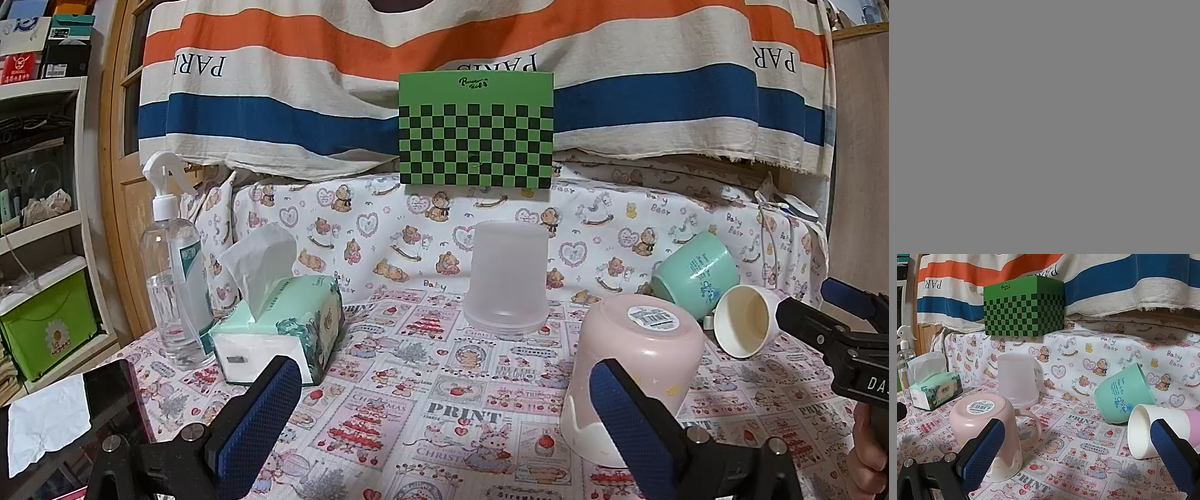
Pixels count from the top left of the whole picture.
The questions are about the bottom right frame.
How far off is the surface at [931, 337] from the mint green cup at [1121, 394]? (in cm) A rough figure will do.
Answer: roughly 133 centimetres
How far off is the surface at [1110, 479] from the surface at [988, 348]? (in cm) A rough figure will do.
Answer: roughly 44 centimetres
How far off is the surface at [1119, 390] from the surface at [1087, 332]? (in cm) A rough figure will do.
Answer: roughly 19 centimetres
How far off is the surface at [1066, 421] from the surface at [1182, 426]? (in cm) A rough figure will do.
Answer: roughly 20 centimetres
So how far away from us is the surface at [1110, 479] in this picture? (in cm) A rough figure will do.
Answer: roughly 19 centimetres
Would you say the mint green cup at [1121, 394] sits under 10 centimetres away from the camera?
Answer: no
